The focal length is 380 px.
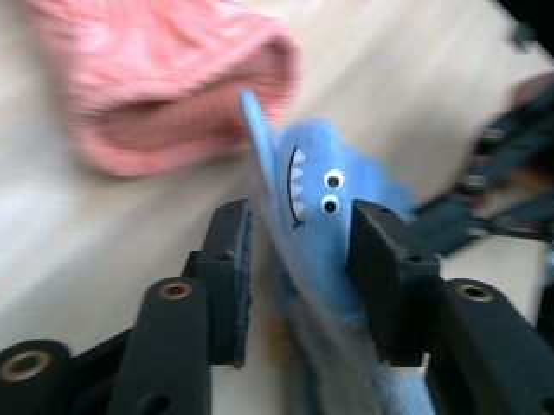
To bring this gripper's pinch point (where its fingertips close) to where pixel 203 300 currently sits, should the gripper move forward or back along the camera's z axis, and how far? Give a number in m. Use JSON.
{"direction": "back", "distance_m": 0.046}

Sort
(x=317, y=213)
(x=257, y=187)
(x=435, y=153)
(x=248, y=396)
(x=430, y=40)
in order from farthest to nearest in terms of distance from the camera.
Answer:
(x=430, y=40) > (x=435, y=153) > (x=257, y=187) > (x=248, y=396) > (x=317, y=213)

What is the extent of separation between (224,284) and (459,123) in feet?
0.82

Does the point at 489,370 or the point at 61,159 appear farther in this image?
the point at 61,159

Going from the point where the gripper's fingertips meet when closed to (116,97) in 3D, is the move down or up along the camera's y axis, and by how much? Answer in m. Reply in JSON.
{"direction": "up", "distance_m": 0.040}

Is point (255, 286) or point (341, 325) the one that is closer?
point (341, 325)

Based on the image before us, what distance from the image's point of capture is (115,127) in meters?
0.12

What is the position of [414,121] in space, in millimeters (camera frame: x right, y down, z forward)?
(90, -56, 248)

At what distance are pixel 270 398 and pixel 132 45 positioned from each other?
0.14 metres

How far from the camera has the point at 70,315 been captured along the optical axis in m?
0.13

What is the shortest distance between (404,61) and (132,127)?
0.21 metres

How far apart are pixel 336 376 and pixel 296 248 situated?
0.147 feet

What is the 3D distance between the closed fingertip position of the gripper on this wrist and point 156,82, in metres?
0.07

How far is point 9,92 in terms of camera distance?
0.14 m

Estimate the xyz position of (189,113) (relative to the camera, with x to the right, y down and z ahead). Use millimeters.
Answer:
(-34, -37, 145)

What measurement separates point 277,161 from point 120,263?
0.229 feet

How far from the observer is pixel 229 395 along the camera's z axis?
139 mm

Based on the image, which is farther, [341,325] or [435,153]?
[435,153]

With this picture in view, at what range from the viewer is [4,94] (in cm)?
14.2

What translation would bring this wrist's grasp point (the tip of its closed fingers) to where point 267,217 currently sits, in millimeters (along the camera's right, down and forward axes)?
(-10, -4, 17)

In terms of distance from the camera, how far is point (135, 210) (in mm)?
148

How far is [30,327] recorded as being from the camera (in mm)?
120

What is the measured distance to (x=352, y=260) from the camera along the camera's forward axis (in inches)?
4.10

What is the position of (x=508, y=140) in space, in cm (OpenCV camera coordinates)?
(10.4, -3.0, 17.0)

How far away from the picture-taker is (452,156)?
252 mm

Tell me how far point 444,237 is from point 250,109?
0.10 meters

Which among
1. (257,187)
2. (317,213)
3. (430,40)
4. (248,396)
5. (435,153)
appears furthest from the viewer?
(430,40)
